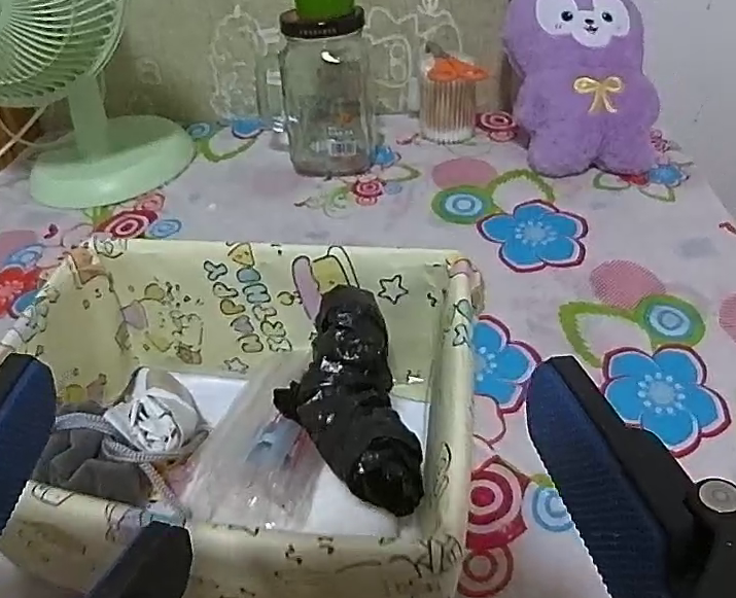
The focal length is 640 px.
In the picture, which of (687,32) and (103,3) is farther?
(687,32)

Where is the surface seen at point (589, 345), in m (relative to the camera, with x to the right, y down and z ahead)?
(0.134, 0.031, 0.368)

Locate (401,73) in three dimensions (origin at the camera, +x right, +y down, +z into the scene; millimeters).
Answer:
(38, -231, 626)

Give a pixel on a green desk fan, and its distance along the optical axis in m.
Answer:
[18, 9], 0.371 m

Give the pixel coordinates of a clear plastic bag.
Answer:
(254, 467)

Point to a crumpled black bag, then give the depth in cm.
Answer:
[357,400], 24.7 cm

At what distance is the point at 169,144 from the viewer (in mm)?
579

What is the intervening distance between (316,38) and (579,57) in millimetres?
225

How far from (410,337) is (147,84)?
49.2 cm

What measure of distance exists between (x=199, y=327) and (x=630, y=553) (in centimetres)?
27.0

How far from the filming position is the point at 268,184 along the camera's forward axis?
21.36 inches

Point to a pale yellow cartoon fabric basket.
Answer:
[440, 411]

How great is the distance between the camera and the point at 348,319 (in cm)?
26.4

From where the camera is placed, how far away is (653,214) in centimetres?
47.3

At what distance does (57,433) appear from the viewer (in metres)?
0.240

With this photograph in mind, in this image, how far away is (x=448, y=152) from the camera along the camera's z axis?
57.0 cm

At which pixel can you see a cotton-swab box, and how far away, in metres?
[450,97], 0.555 metres

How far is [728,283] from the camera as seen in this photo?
40.0 centimetres

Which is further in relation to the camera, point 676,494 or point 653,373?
point 653,373

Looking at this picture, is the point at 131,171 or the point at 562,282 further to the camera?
the point at 131,171

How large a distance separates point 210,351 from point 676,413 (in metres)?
0.257

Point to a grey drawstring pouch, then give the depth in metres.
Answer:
(90, 457), 0.238 metres

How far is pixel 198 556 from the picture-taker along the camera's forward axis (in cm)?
18.4
